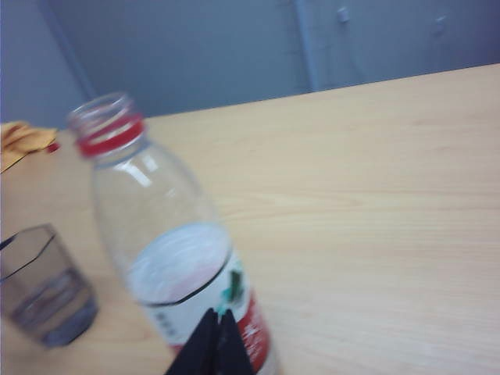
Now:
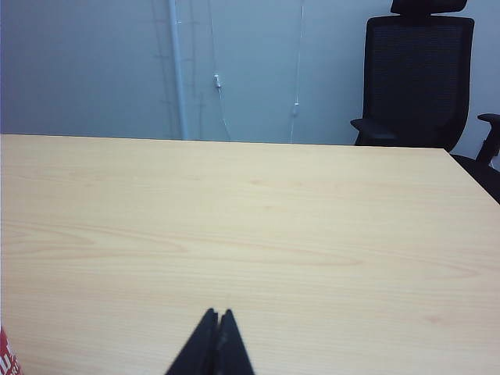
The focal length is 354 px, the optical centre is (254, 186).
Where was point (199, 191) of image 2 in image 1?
[358, 142]
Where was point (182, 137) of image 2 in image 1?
[311, 86]
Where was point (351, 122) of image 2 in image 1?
out of view
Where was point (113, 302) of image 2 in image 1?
[306, 255]
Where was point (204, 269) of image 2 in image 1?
[385, 221]
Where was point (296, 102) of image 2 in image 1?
[440, 17]
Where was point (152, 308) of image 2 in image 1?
[344, 260]
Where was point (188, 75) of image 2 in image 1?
[311, 17]
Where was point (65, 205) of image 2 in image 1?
[239, 171]
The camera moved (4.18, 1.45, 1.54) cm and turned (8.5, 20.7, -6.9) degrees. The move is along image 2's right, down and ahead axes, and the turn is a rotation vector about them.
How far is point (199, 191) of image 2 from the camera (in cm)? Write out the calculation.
Same point in image 1: (358, 142)
Lens distortion: small
Without the rotation = (358, 142) rotated by (-8.5, -20.7, 6.9) degrees = (228, 201)
Parallax in x = 228 - 199 = 29 px
Pixels from centre = 228 - 254 = -26 px
Depth = (focal length × move right - pixels from centre × move ahead) / parallax = (354 × 4.18 - (-26) × 1.54) / 29 = (1479.72 - (-40.04)) / 29 = 1519.76 / 29 = 52.4 cm
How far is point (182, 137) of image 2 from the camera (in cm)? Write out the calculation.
Same point in image 1: (311, 86)
Lens distortion: small
Without the rotation = (311, 86) rotated by (-8.5, -20.7, 6.9) degrees = (190, 141)
Parallax in x = 190 - 182 = 8 px, too small to triangulate
Estimated depth ≈ 198.3 cm
